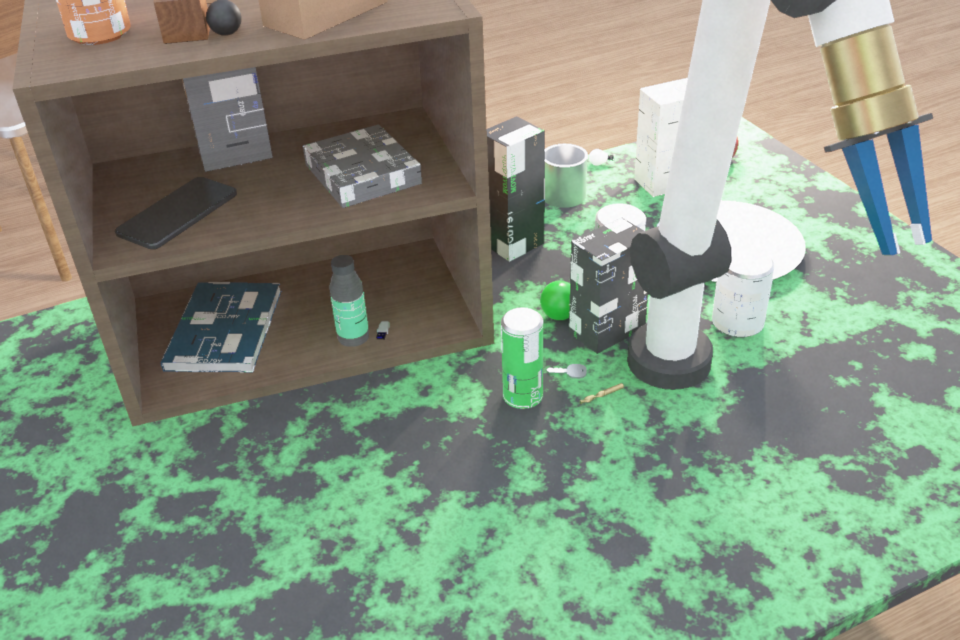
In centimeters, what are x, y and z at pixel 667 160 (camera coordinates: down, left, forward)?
(-27.0, -31.7, 168.3)

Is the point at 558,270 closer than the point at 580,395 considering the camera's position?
No

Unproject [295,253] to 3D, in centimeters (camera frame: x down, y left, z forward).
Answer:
(-10.4, 28.8, 155.3)

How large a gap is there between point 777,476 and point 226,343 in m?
0.757

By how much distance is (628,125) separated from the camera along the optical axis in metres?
3.261

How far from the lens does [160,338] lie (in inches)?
56.55

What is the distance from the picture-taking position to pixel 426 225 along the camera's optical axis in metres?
1.596

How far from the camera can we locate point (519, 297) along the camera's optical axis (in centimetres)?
150.9

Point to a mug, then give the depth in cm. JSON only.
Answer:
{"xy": [565, 175], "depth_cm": 166.4}

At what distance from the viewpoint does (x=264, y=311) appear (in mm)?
1450

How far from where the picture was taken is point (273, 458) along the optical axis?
4.148ft

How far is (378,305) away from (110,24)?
55.3cm

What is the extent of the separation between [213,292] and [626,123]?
81.78 inches

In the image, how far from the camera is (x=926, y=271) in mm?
1522

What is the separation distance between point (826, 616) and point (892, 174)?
2221 mm

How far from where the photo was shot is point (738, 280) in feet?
4.443

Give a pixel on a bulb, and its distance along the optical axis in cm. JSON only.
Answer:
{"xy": [600, 157], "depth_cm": 179.1}

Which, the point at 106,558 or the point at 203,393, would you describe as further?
the point at 203,393

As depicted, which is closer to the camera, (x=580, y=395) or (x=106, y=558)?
(x=106, y=558)
